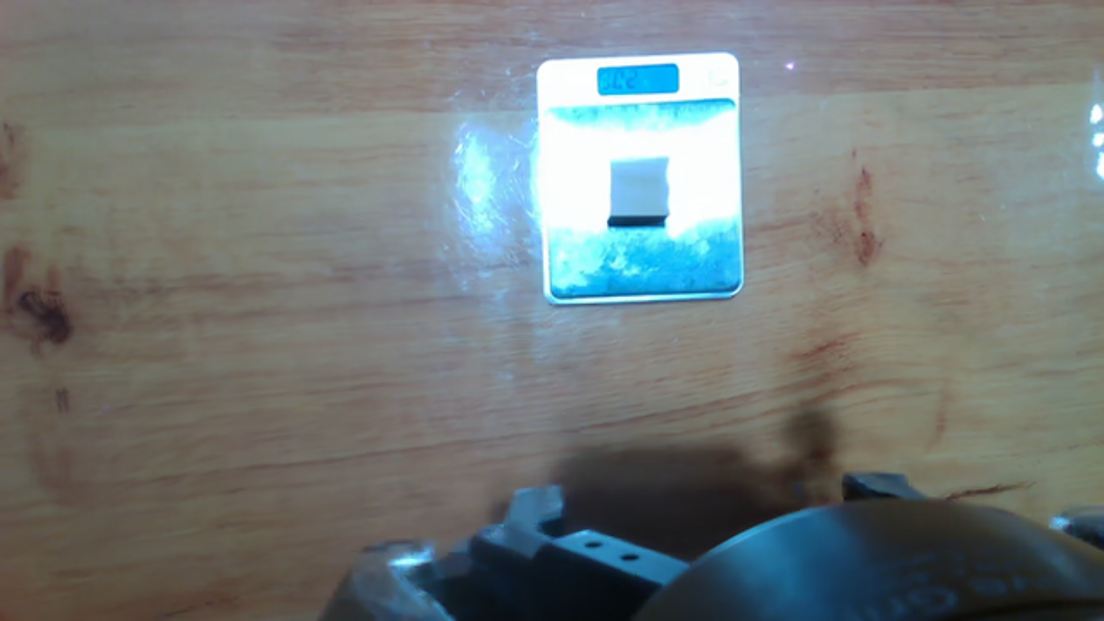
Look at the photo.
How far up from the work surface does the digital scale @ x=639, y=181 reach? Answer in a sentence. The digital scale @ x=639, y=181 rises 4.1 cm from the work surface.
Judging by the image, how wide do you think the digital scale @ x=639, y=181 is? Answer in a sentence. The span of the digital scale @ x=639, y=181 from edge to edge is 10.8 cm.
